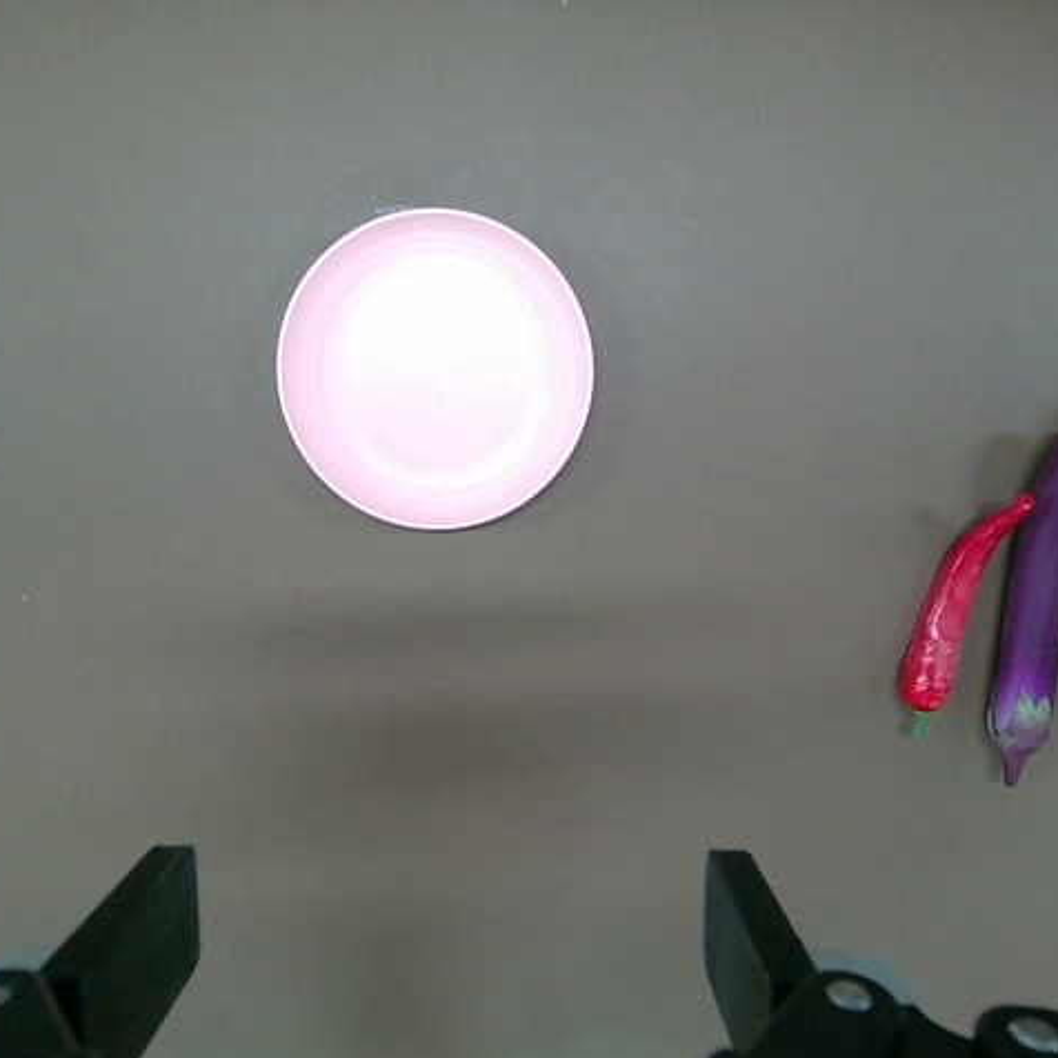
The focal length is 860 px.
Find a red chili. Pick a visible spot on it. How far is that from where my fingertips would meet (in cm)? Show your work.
Where the fingertips would meet: pixel (455, 869), depth ~ 16.4 cm
Red chili: pixel (934, 650), depth ~ 58.1 cm
Ahead = object depth - fingertip depth = 58.1 - 16.4 = 41.7 cm
Right of the fingertips ~ 29.8 cm
Down from the fingertips ~ 1.0 cm
Distance = sqrt(ahead**2 + right**2 + down**2) = sqrt(41.7**2 + 29.8**2 + 1.0**2) = 51.3 cm
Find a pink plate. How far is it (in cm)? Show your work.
Position in the image: (436, 343)
Edge pixels: (435, 210), (435, 527)
Span in pixels = 527 - 210 = 317 px
Physical span ~ 19.7 cm
Distance from the camera = focal length * physical span / span in pixels = 860 * 19.7 / 317 = 53.4 cm
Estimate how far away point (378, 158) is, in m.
0.55
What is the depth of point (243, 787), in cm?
60.5
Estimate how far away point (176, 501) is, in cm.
57.5
